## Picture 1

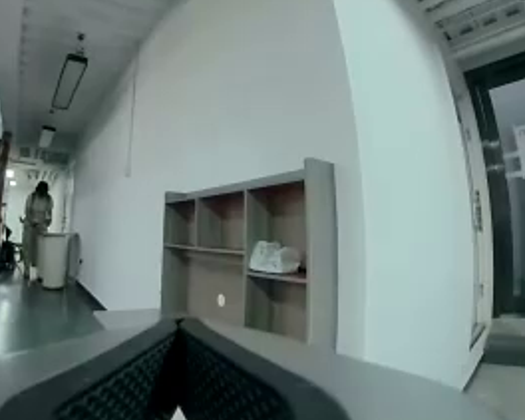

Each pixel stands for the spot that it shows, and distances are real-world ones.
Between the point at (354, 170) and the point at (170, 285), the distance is 1.03 m.
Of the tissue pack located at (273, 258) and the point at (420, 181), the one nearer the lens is the tissue pack located at (273, 258).
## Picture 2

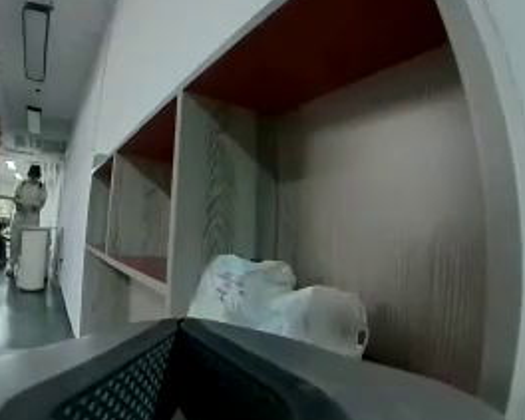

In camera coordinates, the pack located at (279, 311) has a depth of 0.22 m.
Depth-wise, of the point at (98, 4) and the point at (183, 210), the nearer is the point at (183, 210).
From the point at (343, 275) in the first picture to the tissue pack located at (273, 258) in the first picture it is 0.21 m.
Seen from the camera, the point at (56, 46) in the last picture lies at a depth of 2.17 m.
